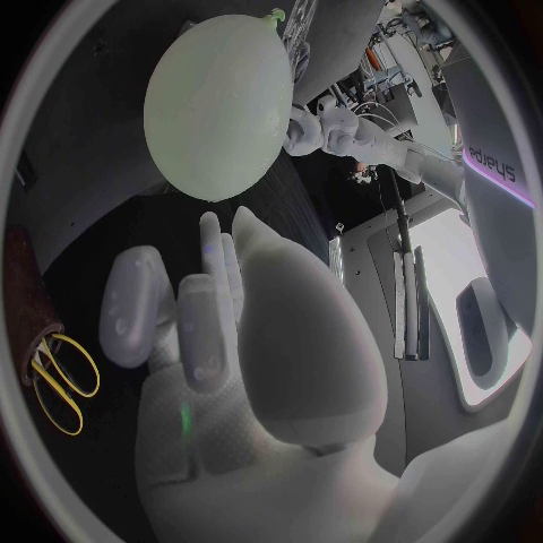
**Question:** How far is the spot at (341, 208) from the spot at (401, 311), in m? Roughly is fine.
**Answer:** 2.6 m.

**Question:** How far is the spot at (401, 311) from me, looking through this camera, in m? Roughly is fine.
**Answer:** 0.4 m.

**Question:** The spot at (273, 198) and the spot at (341, 208): which of them is farther from the lens?
**Answer:** The spot at (341, 208).

